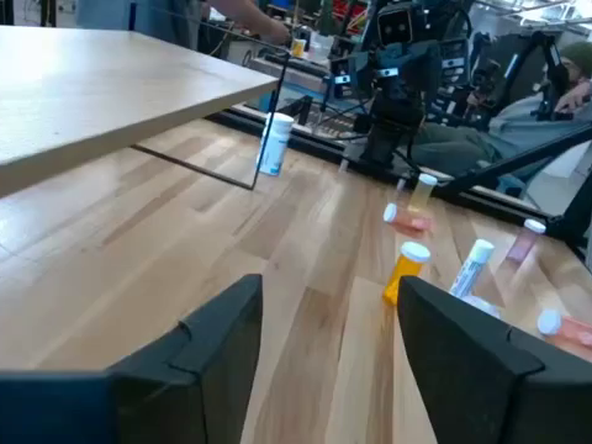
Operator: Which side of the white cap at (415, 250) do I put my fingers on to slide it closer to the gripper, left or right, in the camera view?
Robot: right
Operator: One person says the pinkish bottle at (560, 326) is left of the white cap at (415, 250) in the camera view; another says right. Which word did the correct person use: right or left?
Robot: right
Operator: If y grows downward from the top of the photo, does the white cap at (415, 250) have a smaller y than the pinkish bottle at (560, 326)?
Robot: yes
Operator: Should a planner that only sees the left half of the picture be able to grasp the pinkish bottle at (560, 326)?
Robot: no
